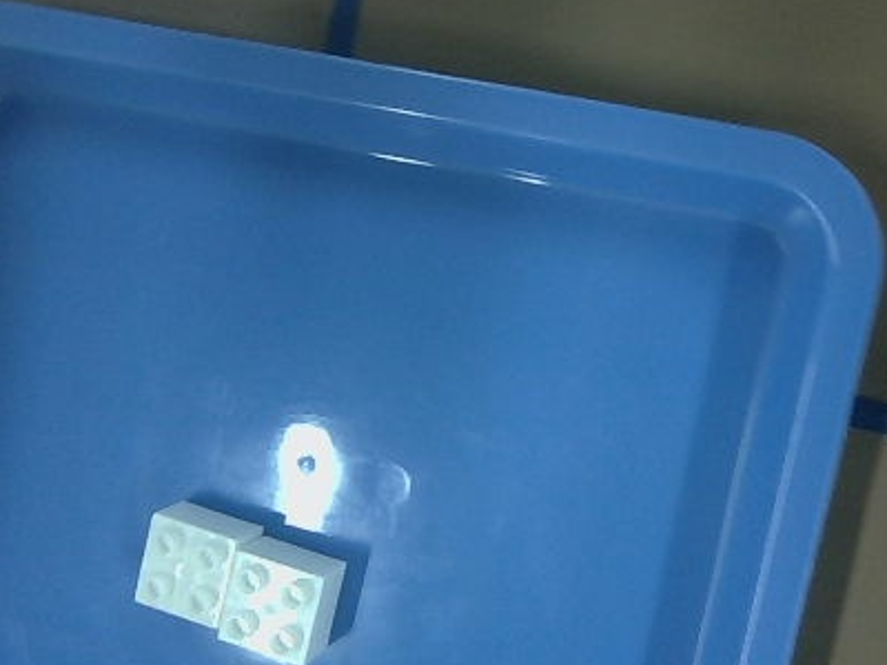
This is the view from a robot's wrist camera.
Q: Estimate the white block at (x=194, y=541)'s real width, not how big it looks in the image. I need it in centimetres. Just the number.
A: 3.0
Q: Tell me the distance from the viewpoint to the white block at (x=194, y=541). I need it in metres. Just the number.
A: 0.334
